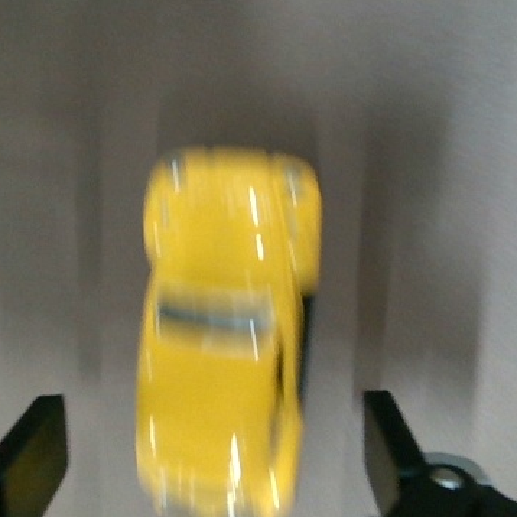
Sideways distance, fingertips to the car seen at column 226, row 351?
Answer: 0.4cm to the right
Which way, up or down in its own camera frame, should the end effector shift to point directly at the car seen at column 226, row 351?
A. up B. down
Answer: A
